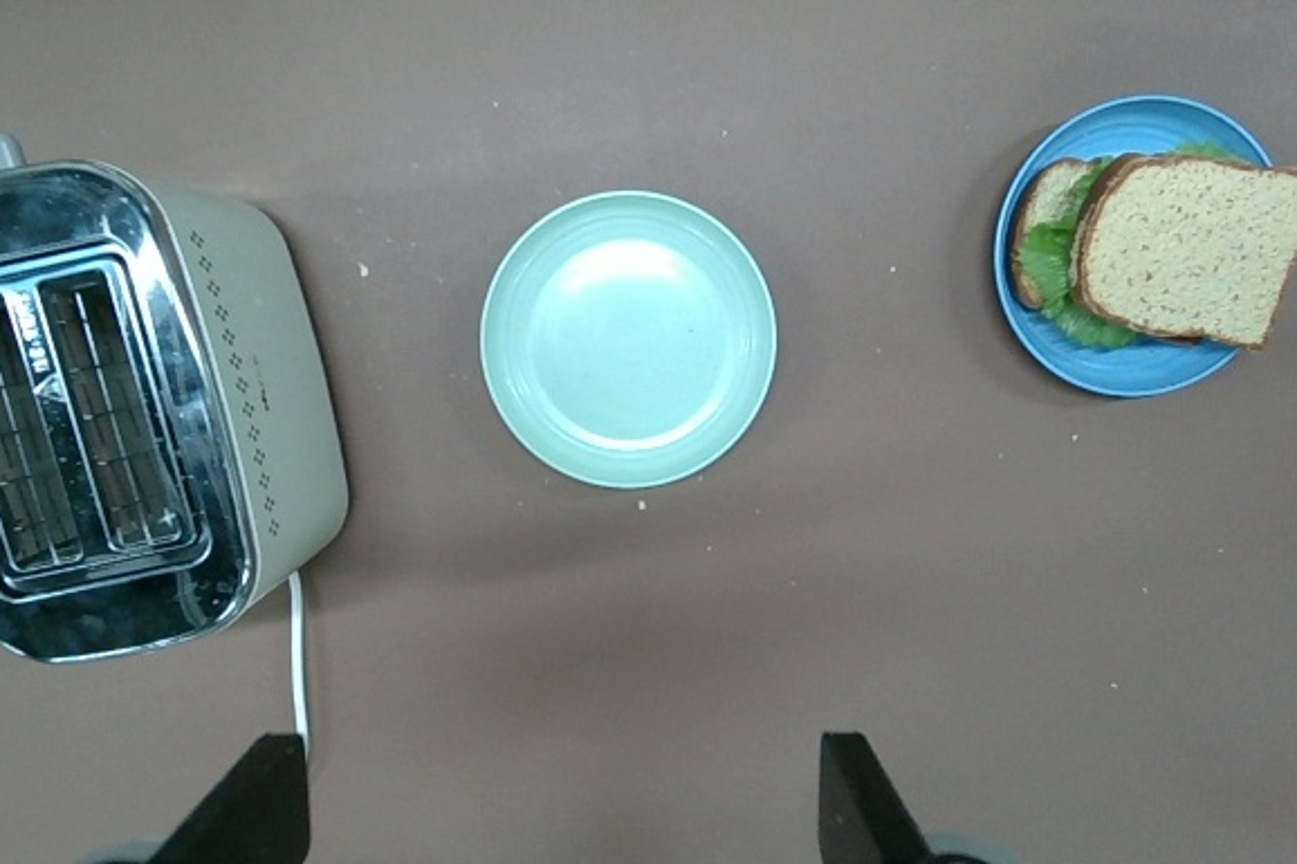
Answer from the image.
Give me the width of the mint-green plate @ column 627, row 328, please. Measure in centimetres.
19.7 centimetres
